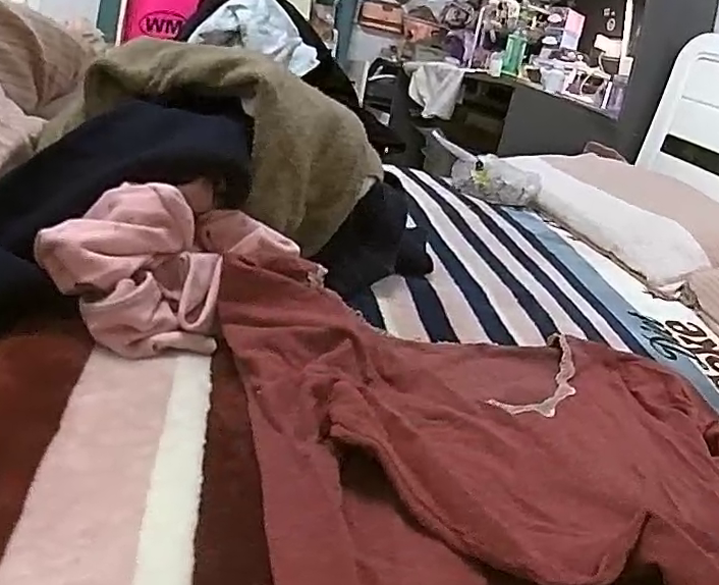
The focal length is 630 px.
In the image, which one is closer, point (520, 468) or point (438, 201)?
point (520, 468)

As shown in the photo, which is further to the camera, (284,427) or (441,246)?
(441,246)

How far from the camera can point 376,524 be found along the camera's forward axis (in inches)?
10.66

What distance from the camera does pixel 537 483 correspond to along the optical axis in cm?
33.9

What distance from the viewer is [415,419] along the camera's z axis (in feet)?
1.193

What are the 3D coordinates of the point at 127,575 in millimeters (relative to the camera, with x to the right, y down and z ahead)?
(-90, 108, 212)

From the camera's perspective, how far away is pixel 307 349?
0.389 meters

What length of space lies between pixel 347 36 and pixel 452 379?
2.717m

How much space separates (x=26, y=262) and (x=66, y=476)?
0.175 metres

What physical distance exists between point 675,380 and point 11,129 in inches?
23.89

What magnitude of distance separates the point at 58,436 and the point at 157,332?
11.4 centimetres

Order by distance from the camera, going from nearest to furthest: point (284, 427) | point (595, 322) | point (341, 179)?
1. point (284, 427)
2. point (341, 179)
3. point (595, 322)

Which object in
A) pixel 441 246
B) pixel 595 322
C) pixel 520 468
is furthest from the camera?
pixel 441 246

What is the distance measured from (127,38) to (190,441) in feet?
8.696

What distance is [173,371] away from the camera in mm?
369

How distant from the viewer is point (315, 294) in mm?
417

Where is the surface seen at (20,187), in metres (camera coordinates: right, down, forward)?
(-0.234, -0.086, 0.396)

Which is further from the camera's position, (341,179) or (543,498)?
(341,179)

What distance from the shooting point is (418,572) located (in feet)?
0.814

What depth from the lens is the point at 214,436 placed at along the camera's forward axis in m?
0.318

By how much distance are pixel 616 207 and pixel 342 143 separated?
0.805 meters

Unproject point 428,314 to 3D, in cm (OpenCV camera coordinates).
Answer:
(6.5, 2.0, 59.5)

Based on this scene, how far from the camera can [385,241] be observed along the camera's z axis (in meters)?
0.608
